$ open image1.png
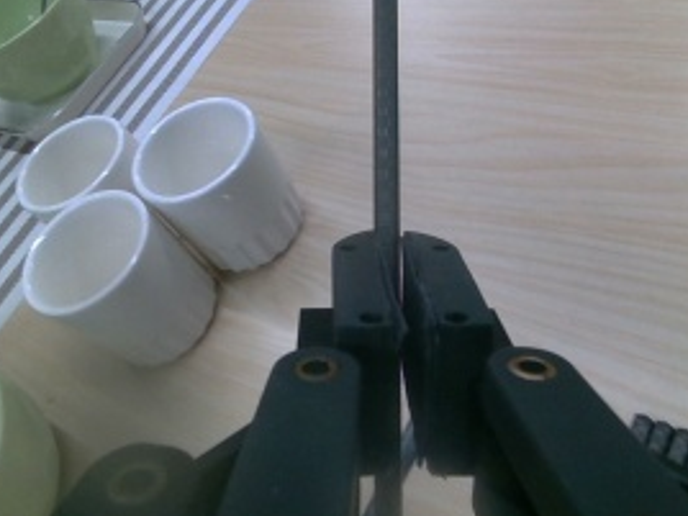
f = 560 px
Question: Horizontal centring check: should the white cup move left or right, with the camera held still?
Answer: right

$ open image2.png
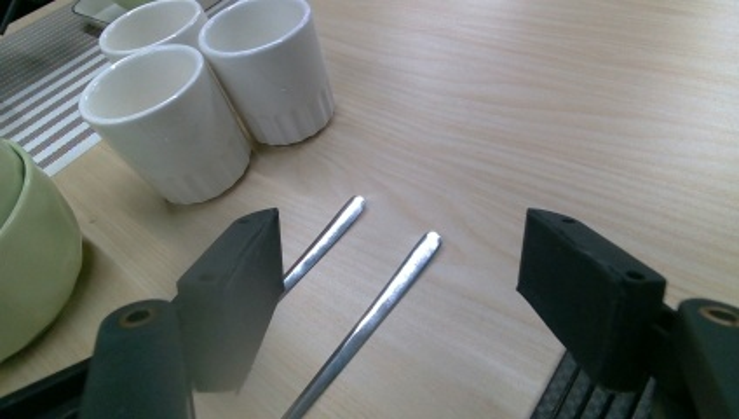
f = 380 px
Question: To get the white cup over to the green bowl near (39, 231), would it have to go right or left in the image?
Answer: left

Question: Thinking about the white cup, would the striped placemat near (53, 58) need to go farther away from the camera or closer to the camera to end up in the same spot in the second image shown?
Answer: closer

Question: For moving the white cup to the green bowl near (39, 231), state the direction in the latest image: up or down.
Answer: down

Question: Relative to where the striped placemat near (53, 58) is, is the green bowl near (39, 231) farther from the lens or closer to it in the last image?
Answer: closer

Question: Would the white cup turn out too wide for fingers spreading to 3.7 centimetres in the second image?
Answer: yes

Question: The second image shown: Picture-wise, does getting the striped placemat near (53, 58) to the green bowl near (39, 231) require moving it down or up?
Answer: down

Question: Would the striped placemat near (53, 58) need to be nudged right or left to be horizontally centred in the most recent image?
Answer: right

